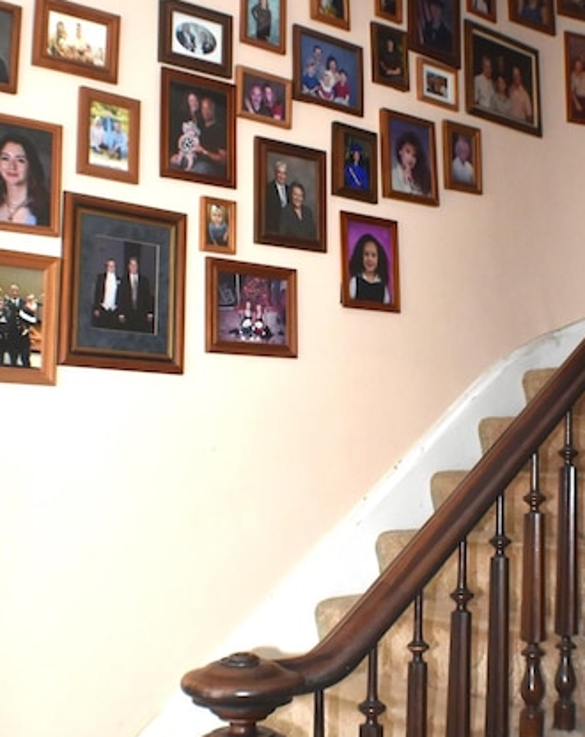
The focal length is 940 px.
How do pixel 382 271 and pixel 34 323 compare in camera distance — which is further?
pixel 382 271

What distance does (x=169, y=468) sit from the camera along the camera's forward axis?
8.23 feet

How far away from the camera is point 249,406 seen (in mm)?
2661

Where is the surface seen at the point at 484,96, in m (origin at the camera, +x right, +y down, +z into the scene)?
(0.68, -0.95, 3.30)

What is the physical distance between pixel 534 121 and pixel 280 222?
1259 millimetres

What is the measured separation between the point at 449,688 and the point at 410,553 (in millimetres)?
314

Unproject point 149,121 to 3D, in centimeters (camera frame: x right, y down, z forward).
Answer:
(-37, -65, 259)

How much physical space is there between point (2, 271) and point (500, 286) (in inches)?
68.3

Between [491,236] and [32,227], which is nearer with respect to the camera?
[32,227]

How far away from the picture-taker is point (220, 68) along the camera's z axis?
8.91 feet

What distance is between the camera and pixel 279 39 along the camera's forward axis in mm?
2833

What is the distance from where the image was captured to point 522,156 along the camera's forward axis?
3408 millimetres

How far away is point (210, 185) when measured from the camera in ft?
8.72

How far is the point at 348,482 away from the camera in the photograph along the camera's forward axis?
284 cm

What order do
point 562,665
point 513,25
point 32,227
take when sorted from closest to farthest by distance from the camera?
point 562,665
point 32,227
point 513,25

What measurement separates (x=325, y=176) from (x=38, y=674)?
63.2 inches

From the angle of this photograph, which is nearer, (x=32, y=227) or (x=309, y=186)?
(x=32, y=227)

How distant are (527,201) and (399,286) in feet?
2.42

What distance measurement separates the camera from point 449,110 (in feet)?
10.5

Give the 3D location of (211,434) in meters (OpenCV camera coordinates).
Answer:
(-0.22, 0.18, 2.59)

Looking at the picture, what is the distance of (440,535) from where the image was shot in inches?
68.1

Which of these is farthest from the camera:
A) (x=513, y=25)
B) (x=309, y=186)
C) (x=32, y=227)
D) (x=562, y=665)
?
(x=513, y=25)

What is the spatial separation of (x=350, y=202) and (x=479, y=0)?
1.04 m
